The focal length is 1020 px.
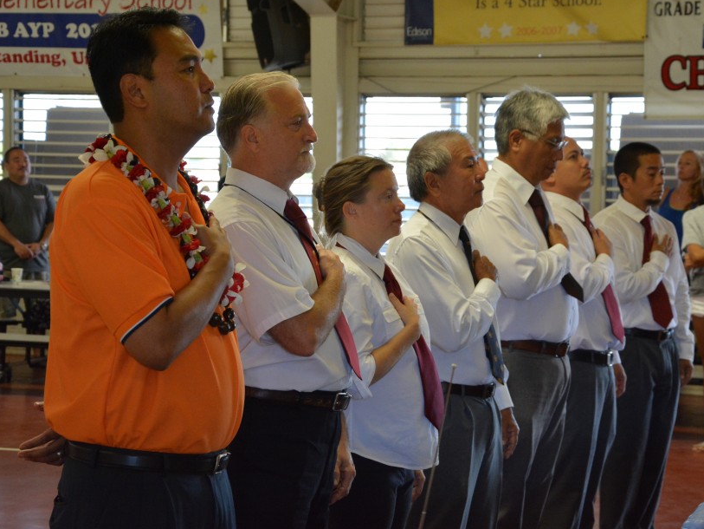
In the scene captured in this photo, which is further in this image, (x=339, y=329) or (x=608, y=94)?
(x=608, y=94)

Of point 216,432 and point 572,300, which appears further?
point 572,300

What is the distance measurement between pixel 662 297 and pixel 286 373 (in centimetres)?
268

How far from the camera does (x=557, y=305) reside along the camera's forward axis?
11.9ft

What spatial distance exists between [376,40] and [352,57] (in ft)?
0.88

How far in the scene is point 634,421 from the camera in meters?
4.46

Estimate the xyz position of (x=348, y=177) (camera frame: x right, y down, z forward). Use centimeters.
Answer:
(-1, -24, 283)

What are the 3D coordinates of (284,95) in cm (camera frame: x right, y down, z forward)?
(-16, -40, 245)

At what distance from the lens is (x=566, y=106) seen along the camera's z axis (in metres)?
8.87

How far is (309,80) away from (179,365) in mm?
7917

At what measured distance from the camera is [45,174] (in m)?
10.3

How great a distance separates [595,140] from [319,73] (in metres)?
2.48

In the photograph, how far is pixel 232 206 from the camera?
2388 millimetres

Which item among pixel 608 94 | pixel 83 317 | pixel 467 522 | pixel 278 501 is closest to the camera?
pixel 83 317

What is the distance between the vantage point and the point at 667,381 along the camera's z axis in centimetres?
456

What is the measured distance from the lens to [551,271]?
3484 millimetres

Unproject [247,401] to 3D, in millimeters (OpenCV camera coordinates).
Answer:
(-234, 305, 2302)

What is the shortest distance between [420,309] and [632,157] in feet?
7.41

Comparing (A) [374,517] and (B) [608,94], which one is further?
(B) [608,94]

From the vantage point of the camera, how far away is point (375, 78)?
30.5ft

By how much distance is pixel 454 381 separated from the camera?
3.11 m

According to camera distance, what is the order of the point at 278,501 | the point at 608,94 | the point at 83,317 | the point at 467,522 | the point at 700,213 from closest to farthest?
the point at 83,317 → the point at 278,501 → the point at 467,522 → the point at 700,213 → the point at 608,94

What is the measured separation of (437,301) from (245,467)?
987 millimetres
